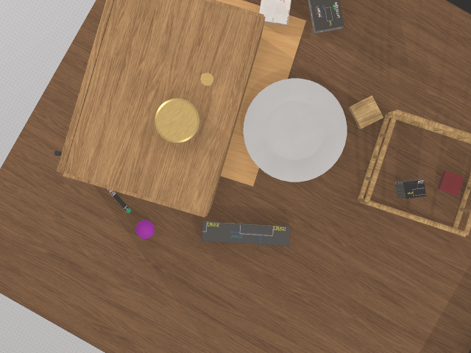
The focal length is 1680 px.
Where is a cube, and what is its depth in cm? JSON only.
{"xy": [366, 112], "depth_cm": 372.9}
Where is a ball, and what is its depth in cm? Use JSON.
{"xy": [145, 229], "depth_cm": 374.4}
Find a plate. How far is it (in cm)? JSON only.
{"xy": [295, 130], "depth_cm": 377.9}
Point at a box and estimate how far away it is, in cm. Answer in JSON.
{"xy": [410, 188], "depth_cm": 359.1}
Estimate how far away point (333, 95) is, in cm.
376.5
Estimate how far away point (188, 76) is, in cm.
322.3
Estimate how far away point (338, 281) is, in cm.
378.8
